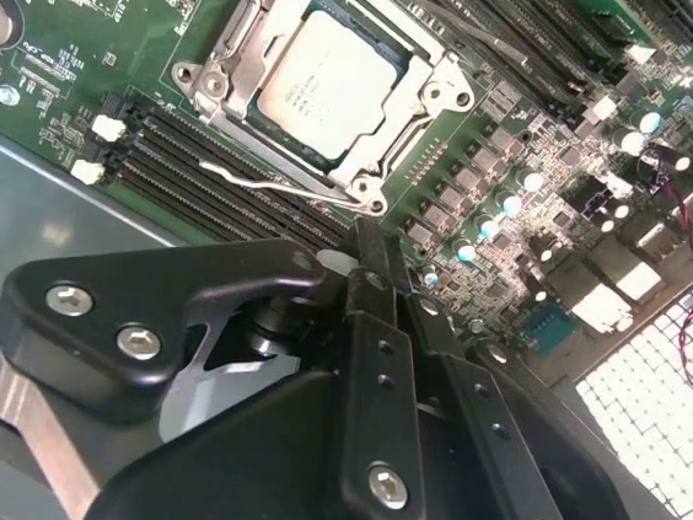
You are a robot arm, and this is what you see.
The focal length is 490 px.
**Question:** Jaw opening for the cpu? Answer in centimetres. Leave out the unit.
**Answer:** 4.4

